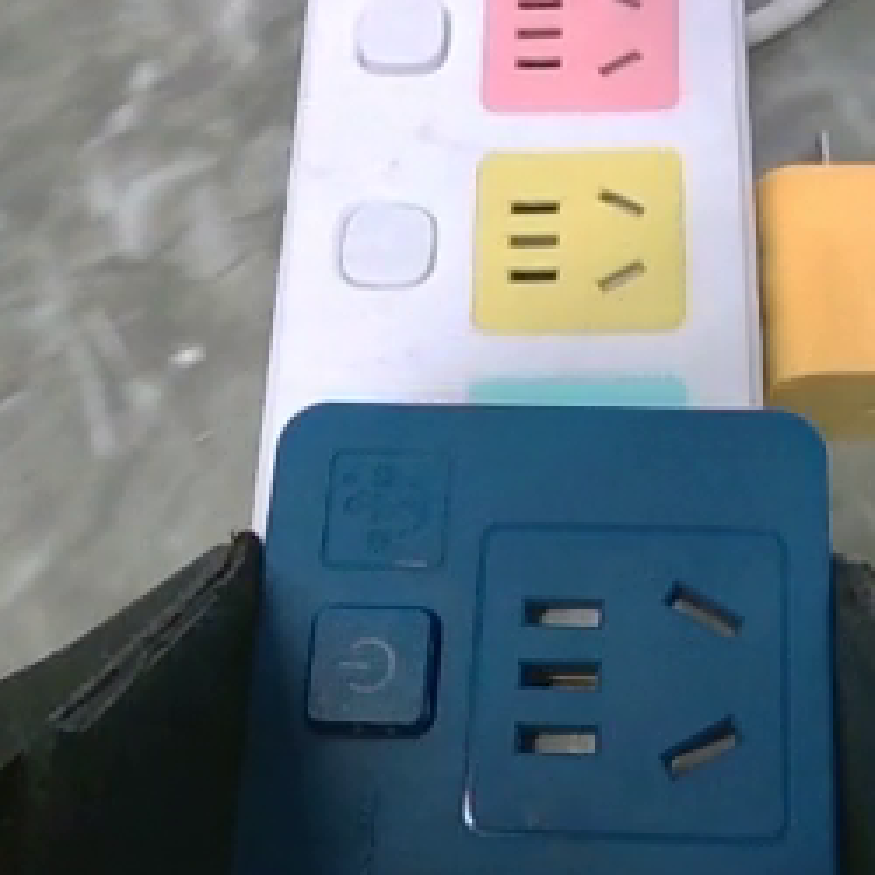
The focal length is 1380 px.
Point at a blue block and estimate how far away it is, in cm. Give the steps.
Location: (589, 817)
Endpoints: (252, 692), (830, 707)
Span in the image = √((830 - 252)² + (707 - 692)²) = 578 px
True span ≈ 5.7 cm
Distance from the camera = focal length · true span / span in the image = 1380 · 5.7 / 578 = 13.6 cm
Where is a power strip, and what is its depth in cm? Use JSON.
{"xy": [519, 222], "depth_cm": 22.1}
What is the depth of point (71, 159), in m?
0.269
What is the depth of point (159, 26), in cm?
28.4
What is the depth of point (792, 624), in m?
0.137
